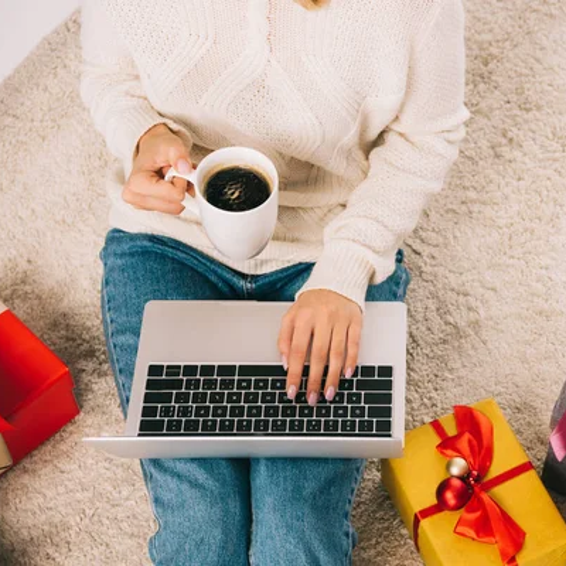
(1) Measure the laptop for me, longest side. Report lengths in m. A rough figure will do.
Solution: 0.3 metres.
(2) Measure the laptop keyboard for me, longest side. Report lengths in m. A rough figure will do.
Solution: 0.3 metres.
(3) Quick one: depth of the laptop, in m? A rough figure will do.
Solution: 1.5 metres.
